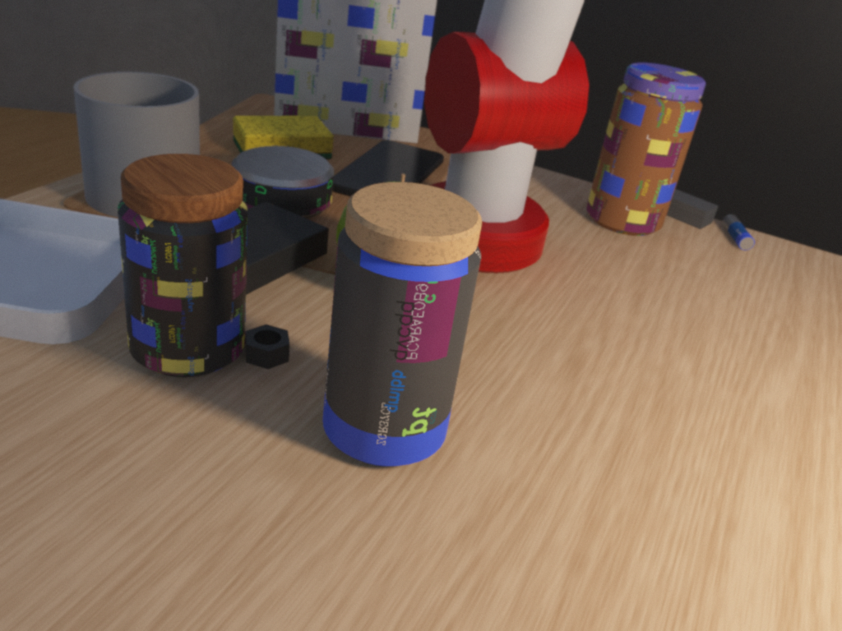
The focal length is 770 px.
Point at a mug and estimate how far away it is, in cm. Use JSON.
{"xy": [131, 127], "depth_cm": 56.0}
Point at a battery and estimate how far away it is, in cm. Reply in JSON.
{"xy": [737, 232], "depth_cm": 71.6}
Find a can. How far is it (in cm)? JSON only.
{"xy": [286, 179], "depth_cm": 61.6}
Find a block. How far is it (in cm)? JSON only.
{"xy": [691, 209], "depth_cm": 74.1}
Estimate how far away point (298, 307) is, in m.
0.526
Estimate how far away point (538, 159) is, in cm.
116.6
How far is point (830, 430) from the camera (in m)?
0.487
